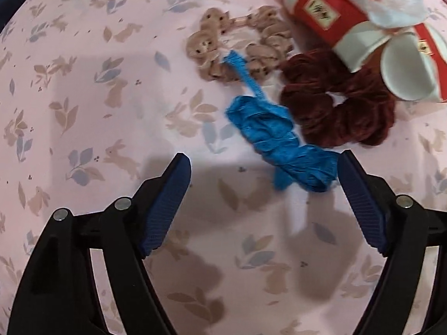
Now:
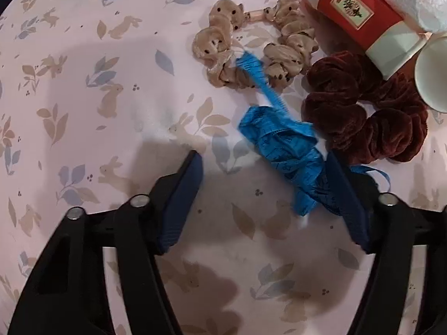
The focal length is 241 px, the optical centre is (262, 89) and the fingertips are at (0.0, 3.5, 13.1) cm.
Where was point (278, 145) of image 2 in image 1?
[259, 127]
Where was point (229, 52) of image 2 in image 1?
[217, 51]
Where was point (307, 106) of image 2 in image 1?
[283, 95]
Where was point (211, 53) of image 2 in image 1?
[202, 52]
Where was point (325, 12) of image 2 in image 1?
[298, 16]
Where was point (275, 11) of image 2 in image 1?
[256, 17]
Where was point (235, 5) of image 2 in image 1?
[222, 13]
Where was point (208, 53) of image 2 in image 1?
[199, 52]
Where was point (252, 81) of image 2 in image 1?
[236, 75]
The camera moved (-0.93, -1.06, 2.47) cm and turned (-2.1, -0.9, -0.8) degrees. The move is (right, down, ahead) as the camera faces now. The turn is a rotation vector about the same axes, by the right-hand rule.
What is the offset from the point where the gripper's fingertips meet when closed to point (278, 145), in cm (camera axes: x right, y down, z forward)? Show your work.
Same point in image 1: (259, 127)
Lens distortion: small
Without the rotation = (259, 127) rotated by (2.1, 0.9, 0.8) degrees = (262, 118)
Disparity in y = 118 - 145 = -27 px
Pixels from centre = 118 - 89 = 29 px
Depth = (focal length × move down - pixels from centre × move ahead) / disparity = (241 × (-1.06) - 29 × 2.47) / (-27) = (-255.46 - 71.63) / (-27) = -327.09 / (-27) = 12.1 cm
Right of the camera = (x - centre x) × depth / focal length = (278 - 262) × 12.1 / 241 = 0.8 cm
Down from the camera = (y - centre y) × depth / focal length = (145 - 89) × 12.1 / 241 = 2.8 cm
From the fingertips = (right, down, depth) - fingertips = (0.8, 2.8, 12.1) - (0.0, 3.5, 13.1) = (0.8, -0.7, -1.0) cm
Between the fingers? yes
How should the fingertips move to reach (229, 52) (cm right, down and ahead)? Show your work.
Same point in image 1: (217, 51)
Lens distortion: too large to triangulate
Depth by eye ≈ 13.9 cm
Right of the camera = (x - centre x) × depth / focal length = (229 - 262) × 13.9 / 241 = -1.9 cm
Down from the camera = (y - centre y) × depth / focal length = (52 - 89) × 13.9 / 241 = -2.1 cm
From the fingertips = (right, down, depth) - fingertips = (-1.9, -2.1, 13.9) - (0.0, 3.5, 13.1) = (-1.9, -5.6, 0.8) cm
Between the fingers? no
